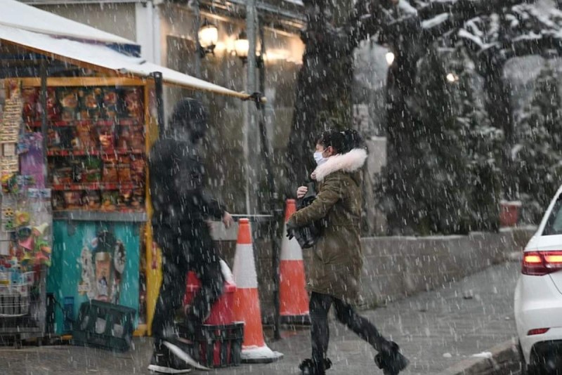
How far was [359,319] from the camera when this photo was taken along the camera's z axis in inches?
575

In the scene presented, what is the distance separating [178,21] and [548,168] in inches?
948

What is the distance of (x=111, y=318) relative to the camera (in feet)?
57.2

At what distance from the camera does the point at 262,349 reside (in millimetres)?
16672

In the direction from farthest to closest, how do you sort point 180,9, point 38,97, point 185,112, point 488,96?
point 488,96 > point 180,9 > point 38,97 > point 185,112

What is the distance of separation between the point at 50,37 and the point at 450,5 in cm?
1687

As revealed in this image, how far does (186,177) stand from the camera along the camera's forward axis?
1505 centimetres

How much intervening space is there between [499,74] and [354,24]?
58.2 feet

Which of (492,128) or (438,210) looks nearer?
(438,210)

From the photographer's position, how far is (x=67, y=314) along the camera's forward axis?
59.3 feet

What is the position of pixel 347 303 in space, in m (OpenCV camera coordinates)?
(0.47, 0.82, 14.46)

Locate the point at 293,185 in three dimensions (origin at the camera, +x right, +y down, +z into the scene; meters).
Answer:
(0.18, -0.02, 28.30)

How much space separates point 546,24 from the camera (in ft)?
133

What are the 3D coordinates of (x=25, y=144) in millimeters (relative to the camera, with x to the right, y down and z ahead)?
(-2168, -367, 17484)

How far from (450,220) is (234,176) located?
11.7 feet

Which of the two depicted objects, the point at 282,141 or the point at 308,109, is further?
the point at 282,141

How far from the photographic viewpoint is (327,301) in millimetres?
14461

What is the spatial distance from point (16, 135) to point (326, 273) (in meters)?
4.14

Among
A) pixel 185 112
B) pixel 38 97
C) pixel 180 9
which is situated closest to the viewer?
pixel 185 112

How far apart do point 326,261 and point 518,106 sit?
51.4m

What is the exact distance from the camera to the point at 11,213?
17156mm

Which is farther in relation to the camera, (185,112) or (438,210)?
(438,210)

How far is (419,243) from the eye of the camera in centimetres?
2652
